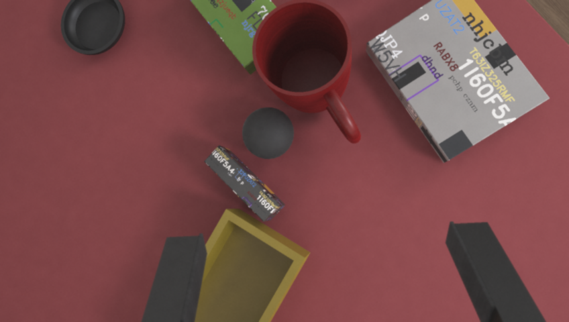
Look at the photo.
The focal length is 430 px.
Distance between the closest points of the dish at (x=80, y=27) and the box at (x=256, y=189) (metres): 0.152
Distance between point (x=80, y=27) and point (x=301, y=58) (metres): 0.225
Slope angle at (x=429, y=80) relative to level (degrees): 0
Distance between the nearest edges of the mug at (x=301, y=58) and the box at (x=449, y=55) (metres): 0.019
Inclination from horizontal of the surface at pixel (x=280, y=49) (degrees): 85
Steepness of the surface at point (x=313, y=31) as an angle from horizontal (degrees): 86
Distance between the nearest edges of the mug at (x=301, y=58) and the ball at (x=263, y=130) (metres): 0.007
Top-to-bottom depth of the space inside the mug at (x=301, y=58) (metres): 0.079
